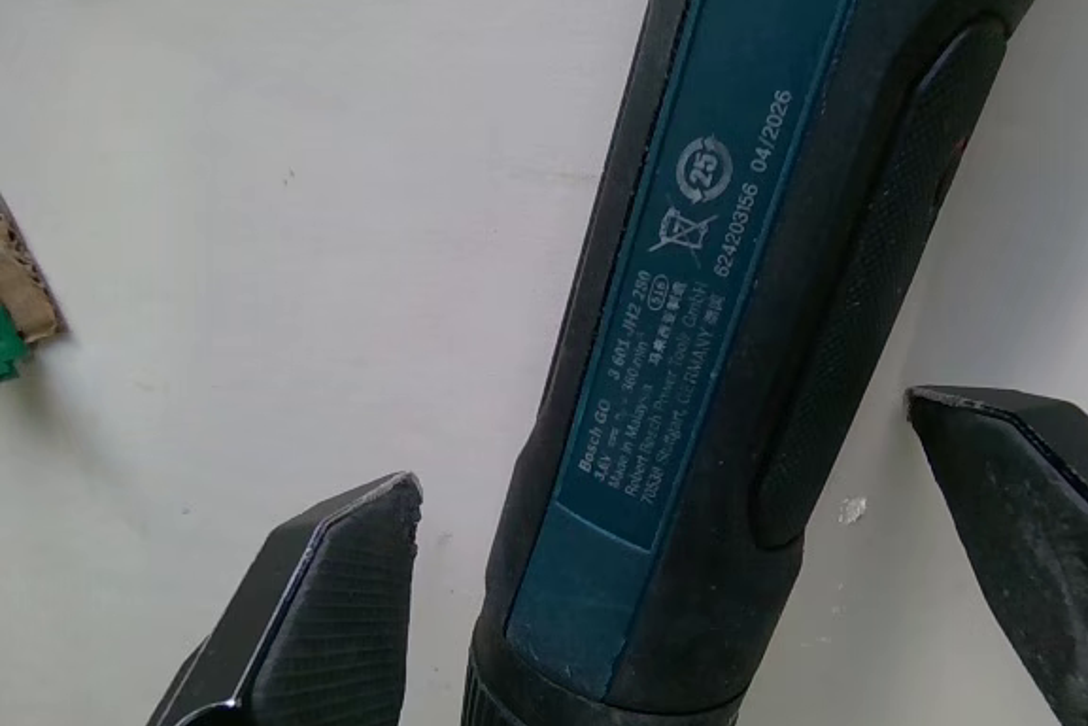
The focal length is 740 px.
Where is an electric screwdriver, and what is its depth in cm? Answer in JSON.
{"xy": [803, 103], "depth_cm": 7.0}
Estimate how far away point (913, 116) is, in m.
0.073
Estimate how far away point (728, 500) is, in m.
0.080
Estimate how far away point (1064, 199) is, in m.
0.096
